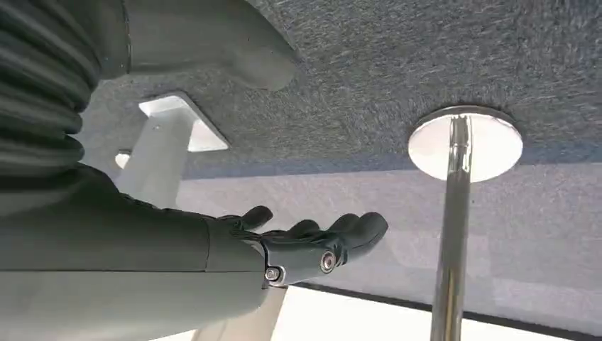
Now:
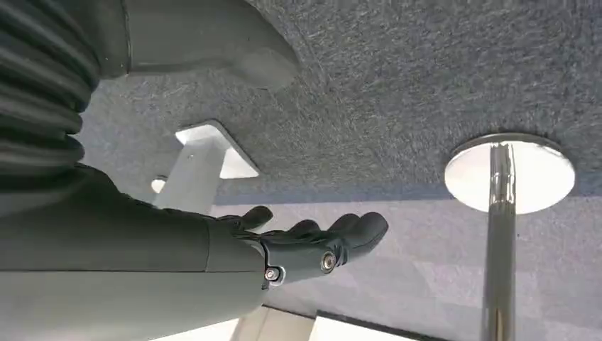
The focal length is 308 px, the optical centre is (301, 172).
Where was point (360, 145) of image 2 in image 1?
[329, 117]
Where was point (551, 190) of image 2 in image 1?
[502, 159]
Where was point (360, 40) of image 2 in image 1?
[329, 10]
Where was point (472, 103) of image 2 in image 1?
[434, 76]
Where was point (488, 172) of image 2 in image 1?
[447, 143]
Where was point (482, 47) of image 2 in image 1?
[444, 21]
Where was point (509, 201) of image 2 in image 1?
[465, 170]
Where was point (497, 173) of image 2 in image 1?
[455, 144]
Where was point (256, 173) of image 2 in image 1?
[225, 146]
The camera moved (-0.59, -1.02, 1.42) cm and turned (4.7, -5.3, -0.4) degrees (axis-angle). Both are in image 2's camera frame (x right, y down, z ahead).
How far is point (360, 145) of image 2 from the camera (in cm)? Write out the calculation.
Same point in image 1: (329, 117)
Lens distortion: small
With the camera's turn undone = (329, 117) rotated by (-4.7, 5.3, 0.4) degrees = (358, 143)
Disparity in x = 358 − 360 = -2 px, too small to triangulate
Depth by eye ≈ 103.3 cm
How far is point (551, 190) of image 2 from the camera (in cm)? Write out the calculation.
Same point in image 1: (502, 159)
Lens distortion: small
With the camera's turn undone = (502, 159) rotated by (-4.7, 5.3, 0.4) degrees = (545, 186)
Disparity in x = 545 − 551 = -6 px, too small to triangulate
Depth by eye ≈ 81.9 cm
